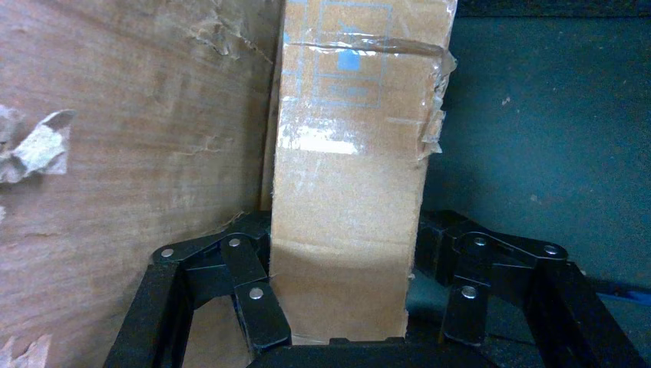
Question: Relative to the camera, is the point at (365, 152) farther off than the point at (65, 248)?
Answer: Yes.

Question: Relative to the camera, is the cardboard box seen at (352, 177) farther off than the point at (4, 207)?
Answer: Yes.

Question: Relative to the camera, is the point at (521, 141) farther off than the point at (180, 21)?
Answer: Yes.

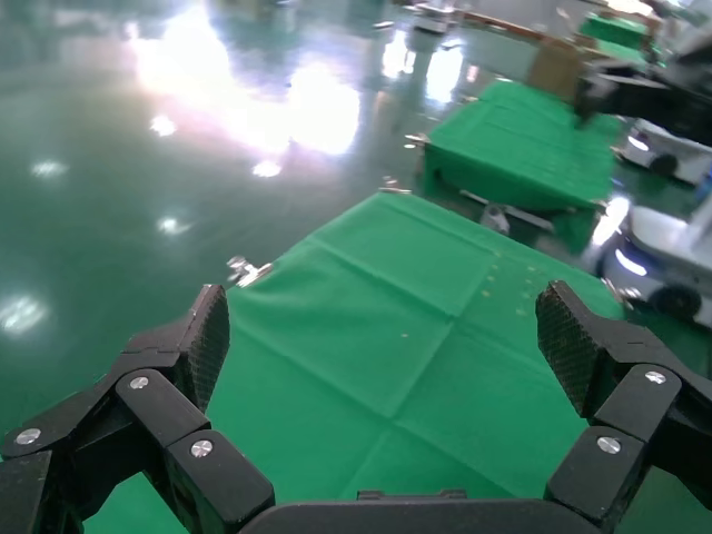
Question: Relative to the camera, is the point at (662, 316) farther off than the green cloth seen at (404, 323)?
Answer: Yes.

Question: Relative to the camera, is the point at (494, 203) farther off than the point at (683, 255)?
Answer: No.

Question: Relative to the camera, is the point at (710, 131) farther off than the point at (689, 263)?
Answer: No.

